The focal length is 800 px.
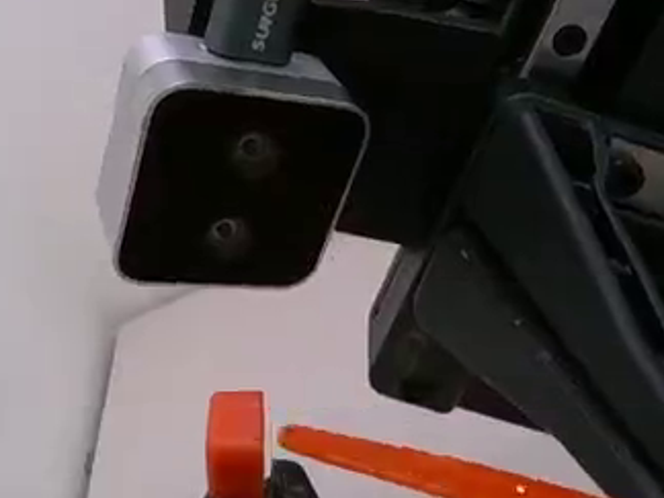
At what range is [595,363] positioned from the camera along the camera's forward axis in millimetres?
114

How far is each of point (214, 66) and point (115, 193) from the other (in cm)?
2.8

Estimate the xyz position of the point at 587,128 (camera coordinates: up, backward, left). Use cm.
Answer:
(2.0, -13.3, -4.1)

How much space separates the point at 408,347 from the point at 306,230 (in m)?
0.04

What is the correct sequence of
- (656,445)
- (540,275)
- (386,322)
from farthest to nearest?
(386,322) > (540,275) > (656,445)

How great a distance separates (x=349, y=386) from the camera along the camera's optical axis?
27.68 inches

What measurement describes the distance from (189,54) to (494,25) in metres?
0.06

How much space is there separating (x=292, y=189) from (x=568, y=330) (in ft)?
0.17

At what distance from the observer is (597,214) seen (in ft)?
0.41

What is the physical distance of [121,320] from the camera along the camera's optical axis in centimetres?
98.2

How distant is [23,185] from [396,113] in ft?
2.70

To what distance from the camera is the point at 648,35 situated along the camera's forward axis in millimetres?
141

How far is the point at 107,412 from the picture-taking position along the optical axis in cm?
82.6

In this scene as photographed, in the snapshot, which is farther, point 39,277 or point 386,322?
point 39,277

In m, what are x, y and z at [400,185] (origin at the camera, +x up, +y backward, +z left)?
(0.013, -0.161, -0.013)

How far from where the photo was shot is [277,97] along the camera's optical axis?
0.420 feet

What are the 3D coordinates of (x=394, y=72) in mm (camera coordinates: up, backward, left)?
(33, -151, -11)

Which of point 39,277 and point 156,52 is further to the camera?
point 39,277

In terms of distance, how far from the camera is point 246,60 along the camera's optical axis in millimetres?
131

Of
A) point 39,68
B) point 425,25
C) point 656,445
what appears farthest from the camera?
point 39,68

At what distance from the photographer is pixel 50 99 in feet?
2.78

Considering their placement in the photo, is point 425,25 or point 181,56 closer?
point 181,56

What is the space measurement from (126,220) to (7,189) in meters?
0.81
